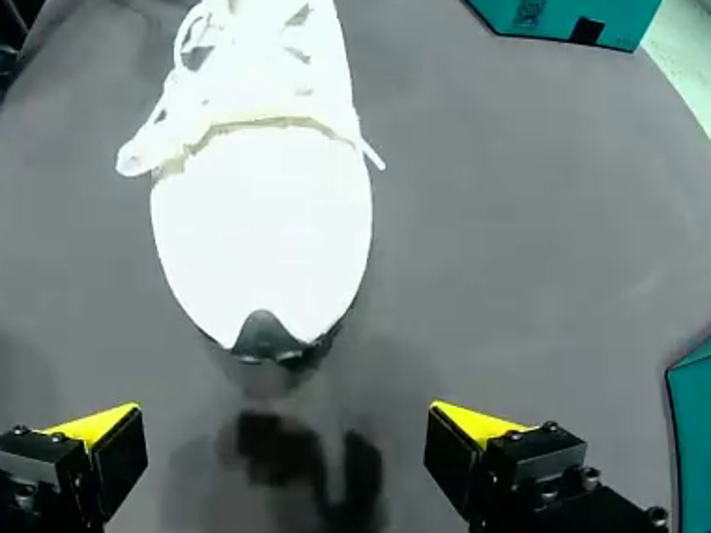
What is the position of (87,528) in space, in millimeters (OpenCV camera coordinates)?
(-57, 60, 59)

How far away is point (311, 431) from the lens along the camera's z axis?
0.740 ft

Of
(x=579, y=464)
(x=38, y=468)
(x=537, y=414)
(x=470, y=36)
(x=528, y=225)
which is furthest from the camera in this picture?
(x=470, y=36)

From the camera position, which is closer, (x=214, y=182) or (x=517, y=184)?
(x=214, y=182)

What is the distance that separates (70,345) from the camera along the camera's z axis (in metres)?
0.225

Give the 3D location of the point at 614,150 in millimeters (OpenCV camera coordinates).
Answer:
(284, -121, 347)

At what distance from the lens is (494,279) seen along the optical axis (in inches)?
10.86

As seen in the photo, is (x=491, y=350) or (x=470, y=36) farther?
(x=470, y=36)

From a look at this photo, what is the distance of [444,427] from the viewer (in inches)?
4.07

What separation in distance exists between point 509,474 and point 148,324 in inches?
9.47

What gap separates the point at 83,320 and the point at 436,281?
25.4 centimetres

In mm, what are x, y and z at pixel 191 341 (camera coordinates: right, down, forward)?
(-105, 49, 238)

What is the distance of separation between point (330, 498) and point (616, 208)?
13.51 inches

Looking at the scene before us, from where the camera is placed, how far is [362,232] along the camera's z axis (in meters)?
0.157

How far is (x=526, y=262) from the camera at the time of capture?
0.931 ft

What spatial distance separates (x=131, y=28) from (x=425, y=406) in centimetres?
50.7

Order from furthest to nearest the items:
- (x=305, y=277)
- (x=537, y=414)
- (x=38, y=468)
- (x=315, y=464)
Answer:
(x=537, y=414) → (x=315, y=464) → (x=305, y=277) → (x=38, y=468)

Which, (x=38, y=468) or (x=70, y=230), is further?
(x=70, y=230)

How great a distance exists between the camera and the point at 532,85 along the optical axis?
368 millimetres

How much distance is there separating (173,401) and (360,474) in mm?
126

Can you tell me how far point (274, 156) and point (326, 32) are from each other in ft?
0.244

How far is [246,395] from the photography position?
0.229 meters

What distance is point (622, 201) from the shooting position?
1.054 ft
